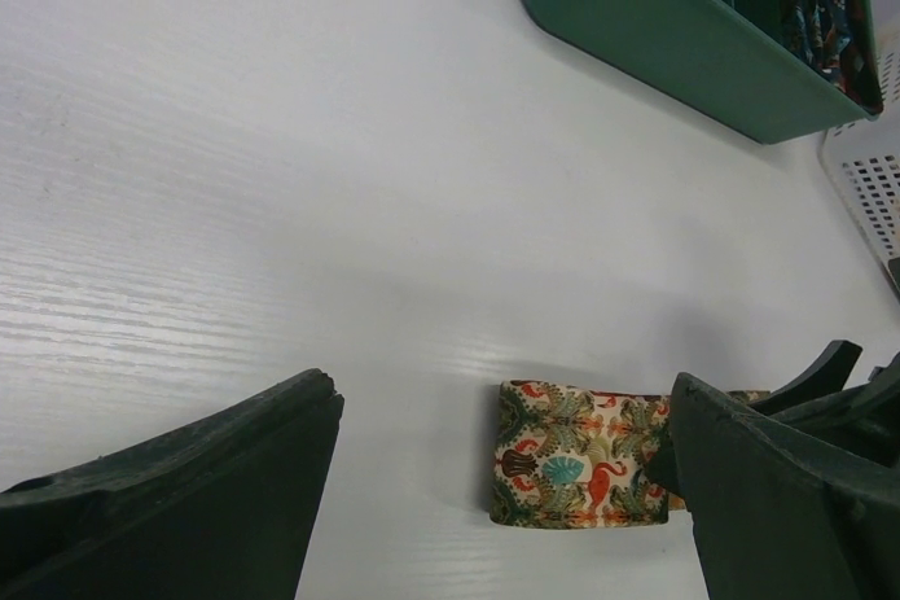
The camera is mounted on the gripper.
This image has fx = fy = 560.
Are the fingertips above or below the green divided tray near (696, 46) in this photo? below
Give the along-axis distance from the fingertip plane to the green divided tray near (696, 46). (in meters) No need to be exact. 0.25m
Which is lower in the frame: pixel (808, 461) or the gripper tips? pixel (808, 461)
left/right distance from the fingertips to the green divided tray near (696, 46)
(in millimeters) right by 107mm
